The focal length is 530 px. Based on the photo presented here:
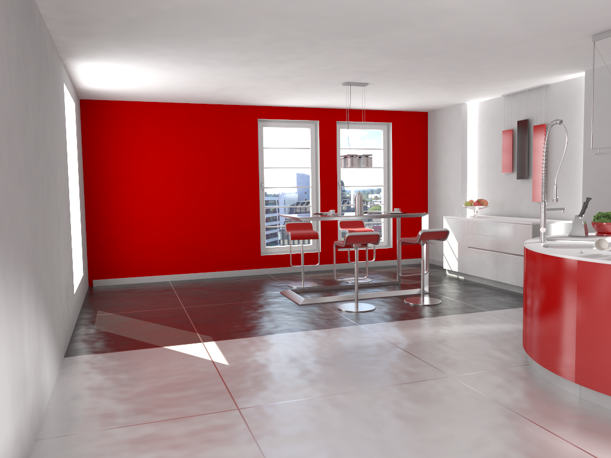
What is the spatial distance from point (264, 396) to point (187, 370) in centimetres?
79

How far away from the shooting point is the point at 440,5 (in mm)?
3756

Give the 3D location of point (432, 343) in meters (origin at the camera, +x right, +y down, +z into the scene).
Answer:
(1.07, 0.97, 4.47)

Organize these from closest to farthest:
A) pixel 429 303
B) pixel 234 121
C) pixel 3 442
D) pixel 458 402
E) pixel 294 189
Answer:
pixel 3 442 < pixel 458 402 < pixel 429 303 < pixel 234 121 < pixel 294 189

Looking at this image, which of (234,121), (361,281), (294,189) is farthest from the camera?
(294,189)

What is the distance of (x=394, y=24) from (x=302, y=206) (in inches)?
182

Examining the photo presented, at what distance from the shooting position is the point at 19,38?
290 centimetres

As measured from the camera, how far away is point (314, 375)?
3747mm

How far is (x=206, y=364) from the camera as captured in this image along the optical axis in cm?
403

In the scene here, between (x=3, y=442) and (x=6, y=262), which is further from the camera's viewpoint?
(x=6, y=262)

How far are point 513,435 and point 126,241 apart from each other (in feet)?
20.0

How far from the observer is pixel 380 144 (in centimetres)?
892

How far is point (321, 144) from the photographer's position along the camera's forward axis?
332 inches

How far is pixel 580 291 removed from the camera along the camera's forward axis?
10.5 feet

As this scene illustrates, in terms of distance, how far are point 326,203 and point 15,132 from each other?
614 centimetres

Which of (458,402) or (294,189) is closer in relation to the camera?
(458,402)

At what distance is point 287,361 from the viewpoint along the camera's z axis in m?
4.06

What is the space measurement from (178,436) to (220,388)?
2.26 ft

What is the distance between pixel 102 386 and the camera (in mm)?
3610

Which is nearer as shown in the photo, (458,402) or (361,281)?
(458,402)

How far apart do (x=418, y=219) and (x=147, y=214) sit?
4475mm

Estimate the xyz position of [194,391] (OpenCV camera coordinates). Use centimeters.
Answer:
(-73, 107, 349)

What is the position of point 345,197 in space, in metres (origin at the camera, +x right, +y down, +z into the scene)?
(0.67, -0.52, 8.78)
